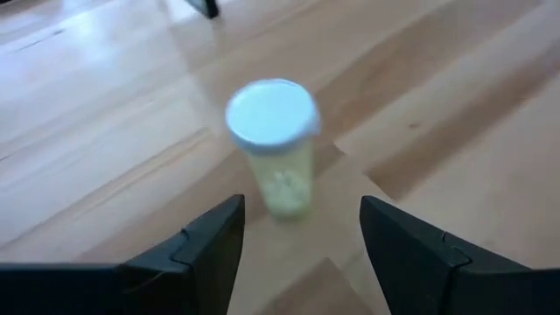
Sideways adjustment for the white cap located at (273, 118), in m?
Lining my fingers up with the white cap located at (273, 118) takes a sideways move of 0.013 m to the left.
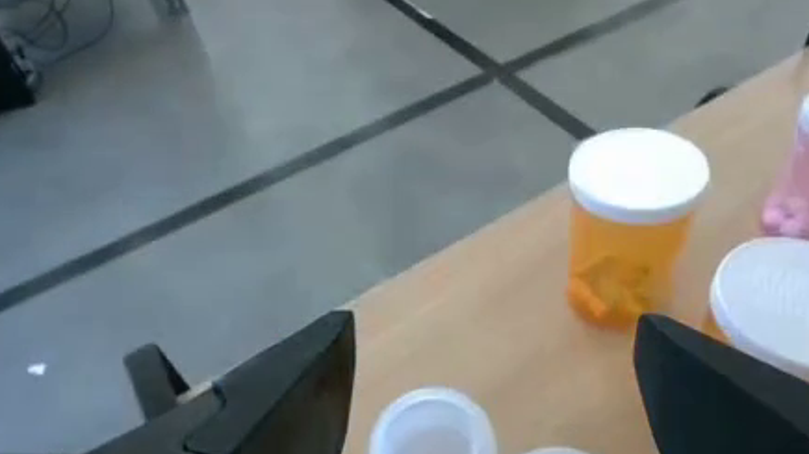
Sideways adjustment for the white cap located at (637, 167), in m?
Lining my fingers up with the white cap located at (637, 167) takes a sideways move of 0.050 m to the right.
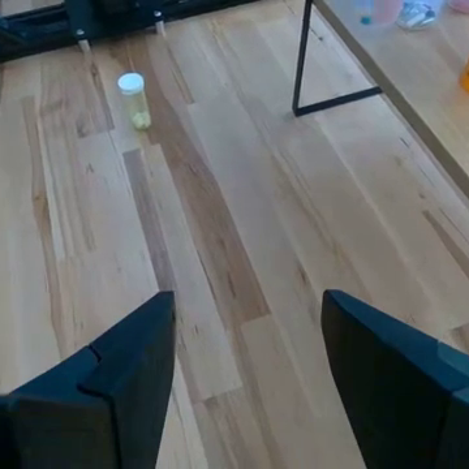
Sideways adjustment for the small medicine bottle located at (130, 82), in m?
Lining my fingers up with the small medicine bottle located at (130, 82) takes a sideways move of 0.101 m to the left.
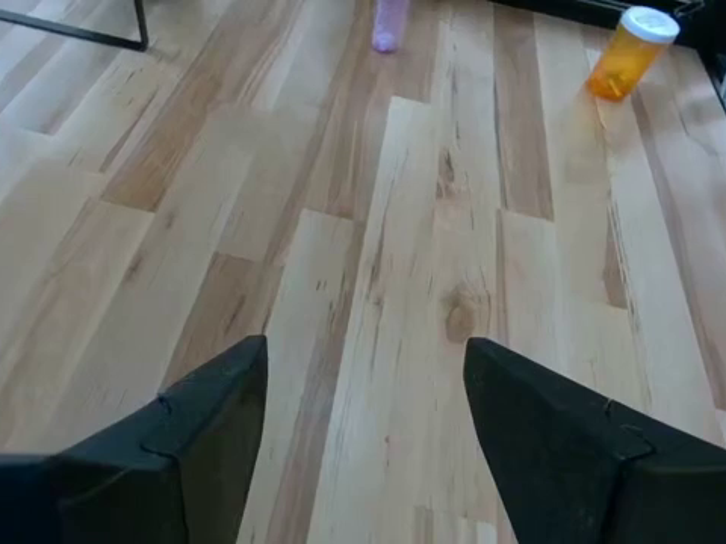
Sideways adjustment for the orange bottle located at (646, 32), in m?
Lining my fingers up with the orange bottle located at (646, 32) takes a sideways move of 0.250 m to the right.
